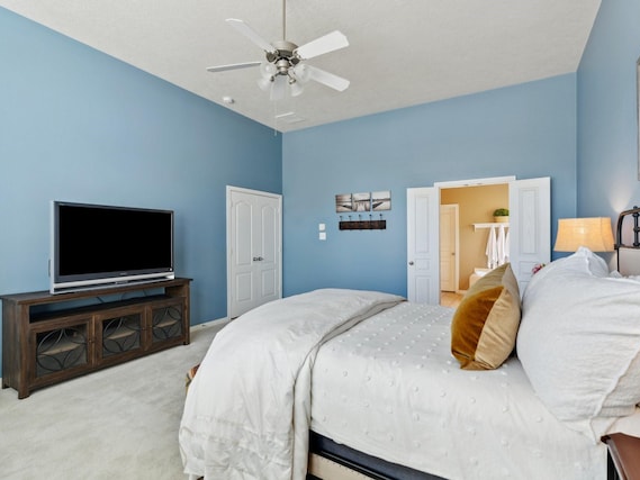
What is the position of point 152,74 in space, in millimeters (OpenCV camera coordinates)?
(-1971, -1946, 3798)

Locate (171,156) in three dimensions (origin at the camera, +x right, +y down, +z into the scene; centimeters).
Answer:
(-186, -104, 404)

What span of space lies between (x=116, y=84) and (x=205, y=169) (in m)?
1.35

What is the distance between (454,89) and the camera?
13.6 ft

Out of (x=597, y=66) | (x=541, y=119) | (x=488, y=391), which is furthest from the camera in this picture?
(x=541, y=119)

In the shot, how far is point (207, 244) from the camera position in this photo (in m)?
4.54

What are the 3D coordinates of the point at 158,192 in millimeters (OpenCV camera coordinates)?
(-1953, -569, 3893)

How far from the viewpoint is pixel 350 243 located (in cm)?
526

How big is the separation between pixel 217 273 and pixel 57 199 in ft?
6.87

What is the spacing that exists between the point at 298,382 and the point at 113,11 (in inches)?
132

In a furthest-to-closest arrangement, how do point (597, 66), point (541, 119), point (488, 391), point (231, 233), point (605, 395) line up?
point (231, 233) → point (541, 119) → point (597, 66) → point (488, 391) → point (605, 395)

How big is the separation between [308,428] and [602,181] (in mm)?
2999

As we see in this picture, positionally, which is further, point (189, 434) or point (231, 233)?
point (231, 233)

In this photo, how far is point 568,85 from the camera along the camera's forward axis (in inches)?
147

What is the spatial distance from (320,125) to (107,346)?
432cm

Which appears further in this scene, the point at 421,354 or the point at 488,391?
the point at 421,354

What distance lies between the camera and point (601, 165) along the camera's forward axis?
8.79 ft

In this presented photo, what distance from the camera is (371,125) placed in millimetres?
5024

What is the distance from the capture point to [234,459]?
1.53 m

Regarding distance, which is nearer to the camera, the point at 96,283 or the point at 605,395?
the point at 605,395

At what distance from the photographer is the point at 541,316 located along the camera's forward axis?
1.15 m

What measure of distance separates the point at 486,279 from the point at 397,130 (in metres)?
3.65

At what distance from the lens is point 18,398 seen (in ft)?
8.28
